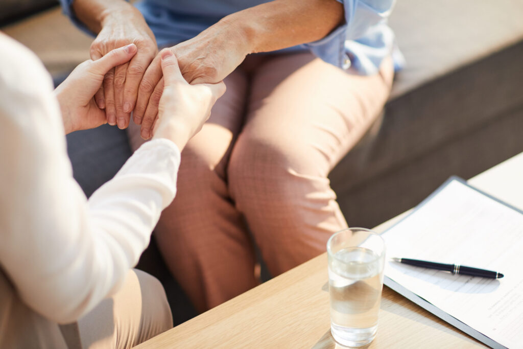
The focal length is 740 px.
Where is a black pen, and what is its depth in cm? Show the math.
Pixel: (450, 268)
Endpoints: (391, 259), (502, 276)
Size in the image = √((502 - 391)² + (276 - 259)²) = 112 px
Actual size ≈ 13.0 cm
Depth = focal length · actual size / size in the image = 740 · 13.0 / 112 = 85.9 cm
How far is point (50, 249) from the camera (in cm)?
66.5
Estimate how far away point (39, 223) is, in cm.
65.6
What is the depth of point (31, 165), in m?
0.644
